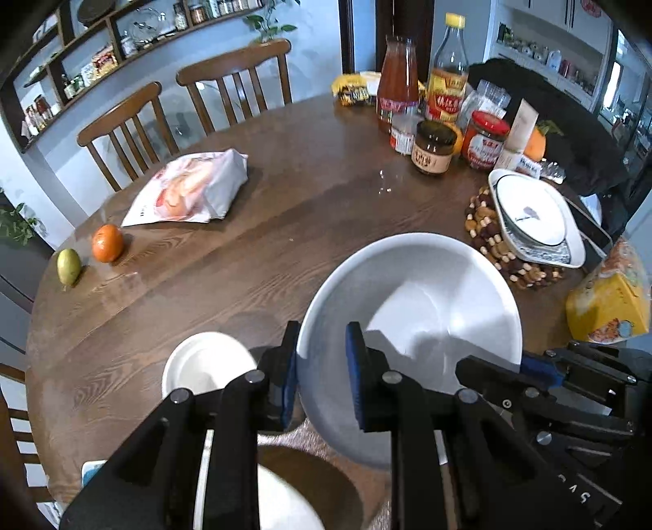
Checking the large white bowl @ (x=416, y=310) against the snack bag @ (x=188, y=188), the one with less depth is the large white bowl.
From the viewpoint, the surface at (x=503, y=139) is farther than the small white bowl @ (x=204, y=363) by approximately 4 inches.
The surface at (x=307, y=58) appears at a camera distance of 40 inches.
The Euclidean distance from the surface at (x=503, y=139) to the round wooden table @ (x=285, y=228) measures 14 inches.
The camera's distance to the surface at (x=466, y=414) comes out to 2 inches.
The camera's distance to the surface at (x=275, y=177) is greater than its distance to the surface at (x=269, y=274) by 3 inches.
